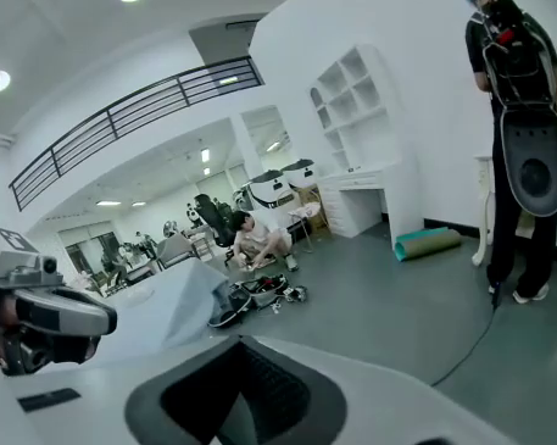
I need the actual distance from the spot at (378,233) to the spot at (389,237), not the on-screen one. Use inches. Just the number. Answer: 7.2
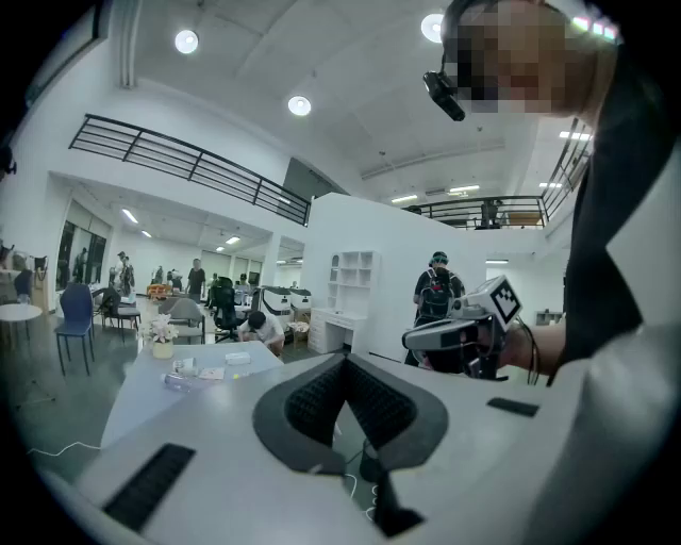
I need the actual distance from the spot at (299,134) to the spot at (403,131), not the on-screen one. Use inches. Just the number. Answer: 121.8
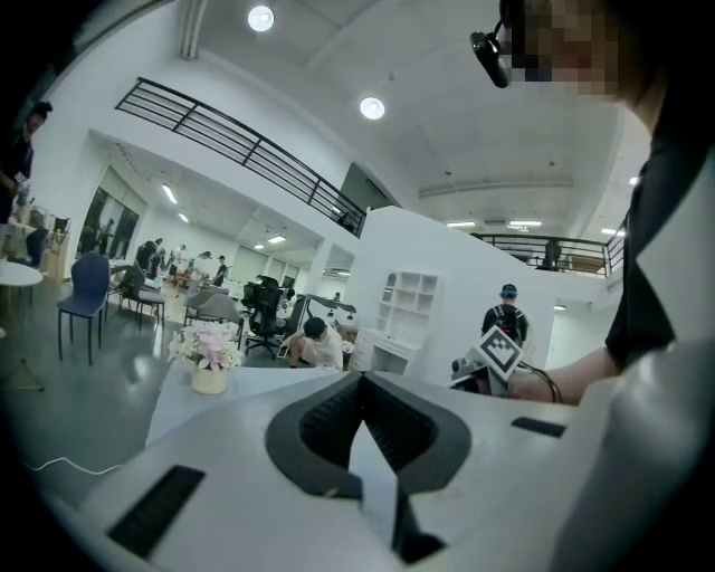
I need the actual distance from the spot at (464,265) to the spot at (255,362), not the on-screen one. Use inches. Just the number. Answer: 131.9
